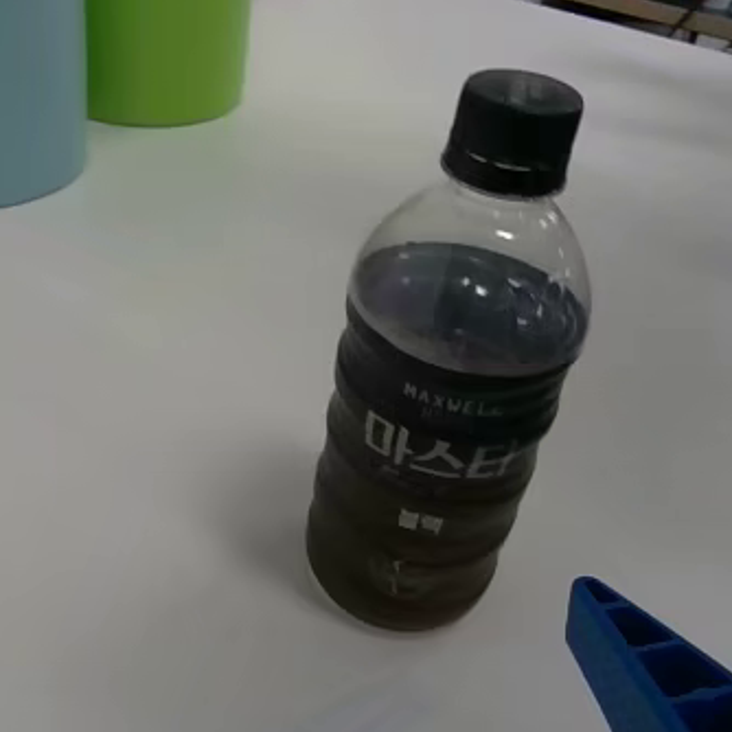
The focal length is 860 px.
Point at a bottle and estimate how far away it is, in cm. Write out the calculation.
Position in the image: (445, 395)
Opposite edges: (345, 328), (568, 373)
Size in the image = √((568 - 345)² + (373 - 328)²) = 227 px
Actual size ≈ 6.3 cm
Distance from the camera = focal length × actual size / size in the image = 860 × 6.3 / 227 = 23.9 cm
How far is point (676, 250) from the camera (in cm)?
52.6
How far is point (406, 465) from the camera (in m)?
0.251
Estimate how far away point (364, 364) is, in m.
0.245
